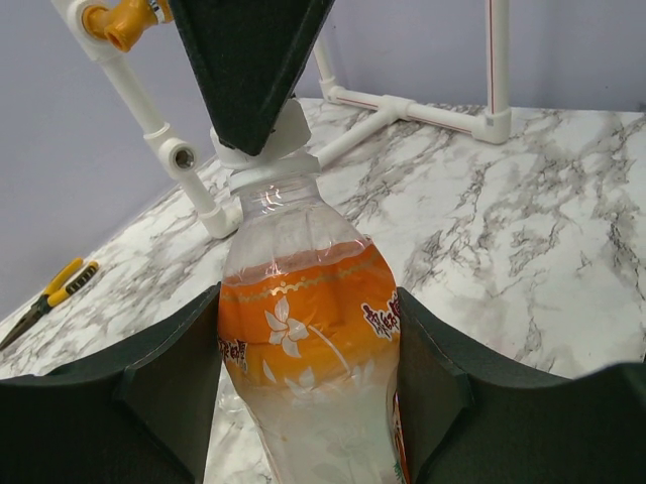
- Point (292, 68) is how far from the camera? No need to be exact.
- Maybe 10 centimetres.
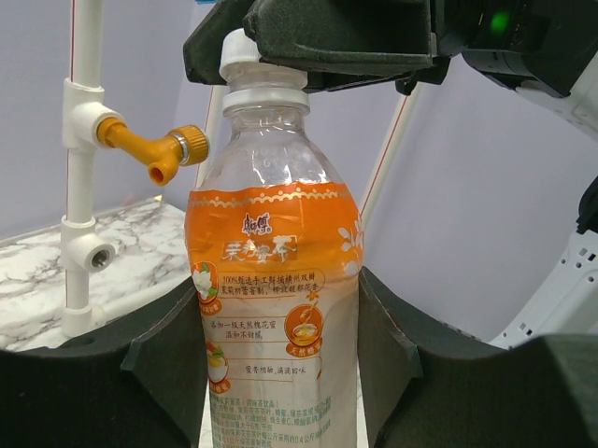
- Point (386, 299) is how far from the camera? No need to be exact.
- Maybe 11 centimetres.
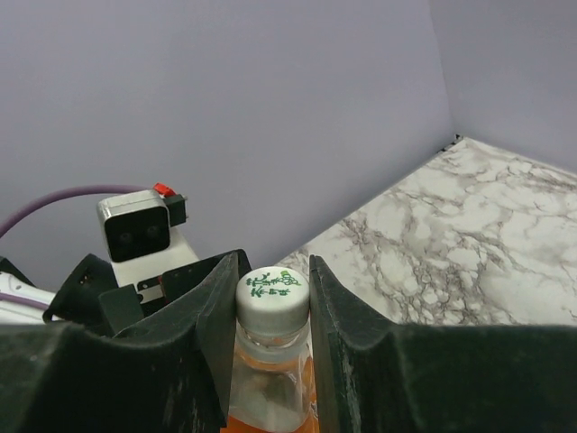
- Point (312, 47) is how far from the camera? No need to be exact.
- Maybe 67 centimetres.
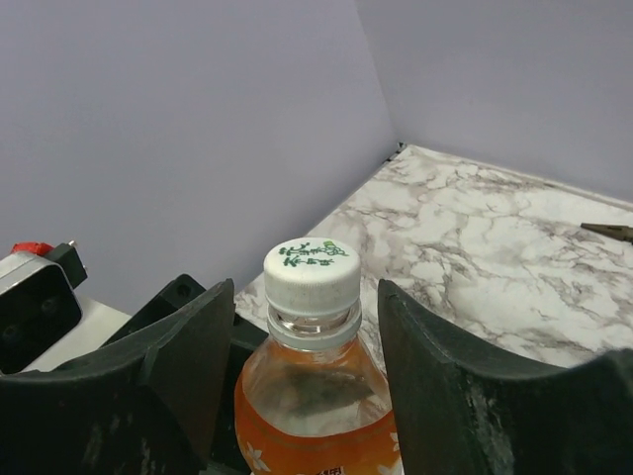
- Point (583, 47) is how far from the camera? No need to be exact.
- Maybe 49 centimetres.
